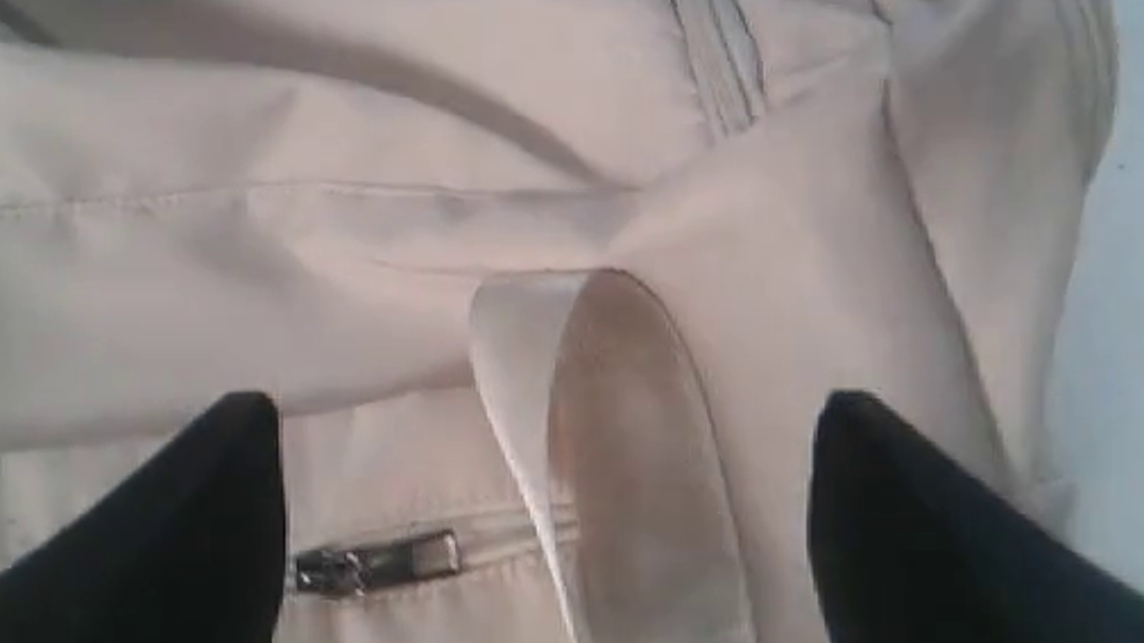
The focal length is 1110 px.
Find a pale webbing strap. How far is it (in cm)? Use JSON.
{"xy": [590, 388], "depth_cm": 28.0}
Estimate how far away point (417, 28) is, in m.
0.329
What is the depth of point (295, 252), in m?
0.277
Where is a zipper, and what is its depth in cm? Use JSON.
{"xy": [433, 551], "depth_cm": 27.1}
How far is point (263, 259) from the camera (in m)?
0.276
